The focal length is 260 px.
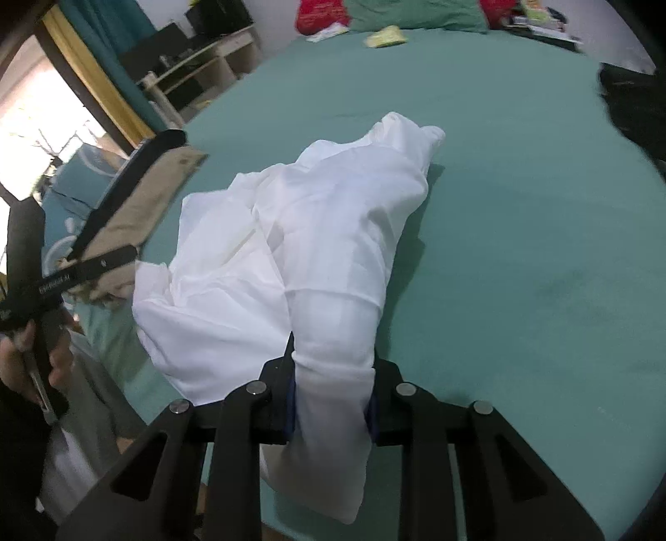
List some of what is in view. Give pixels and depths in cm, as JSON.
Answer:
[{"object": "white garment", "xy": [325, 232], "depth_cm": 10.6}]

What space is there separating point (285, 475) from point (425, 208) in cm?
20.6

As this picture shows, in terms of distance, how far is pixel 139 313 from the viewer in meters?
0.161

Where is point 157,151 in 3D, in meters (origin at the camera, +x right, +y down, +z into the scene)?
(-0.314, -0.227, 0.349)

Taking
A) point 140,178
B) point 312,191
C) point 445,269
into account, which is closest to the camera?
point 312,191

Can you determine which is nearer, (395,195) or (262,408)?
(262,408)

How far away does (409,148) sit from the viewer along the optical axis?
159mm

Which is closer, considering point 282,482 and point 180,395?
point 282,482

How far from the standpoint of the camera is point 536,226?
6.04 inches

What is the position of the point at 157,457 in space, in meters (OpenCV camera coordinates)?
(-0.050, 0.053, 0.047)

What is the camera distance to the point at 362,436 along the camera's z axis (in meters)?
0.081

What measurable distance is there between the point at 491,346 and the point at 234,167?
14.91 inches

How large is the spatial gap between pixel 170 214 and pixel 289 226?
1.129ft

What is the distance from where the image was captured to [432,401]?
6.9 centimetres

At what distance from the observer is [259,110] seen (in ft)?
1.460

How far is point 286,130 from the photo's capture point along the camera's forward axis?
1.129 ft

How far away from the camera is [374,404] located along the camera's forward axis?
0.247ft

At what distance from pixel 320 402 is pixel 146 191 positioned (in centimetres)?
43.2
